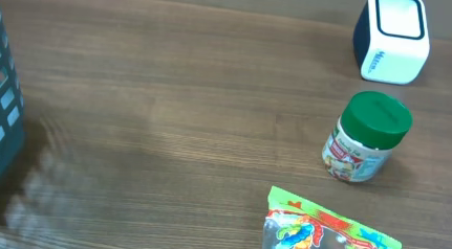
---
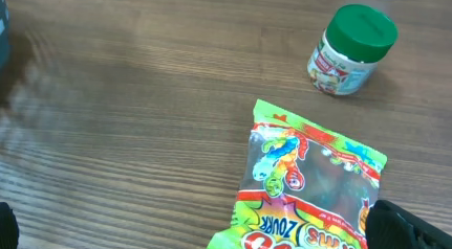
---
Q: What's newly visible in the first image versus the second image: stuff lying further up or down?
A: Up.
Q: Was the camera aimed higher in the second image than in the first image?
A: No.
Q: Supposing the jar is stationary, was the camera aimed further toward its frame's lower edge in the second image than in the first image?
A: Yes.
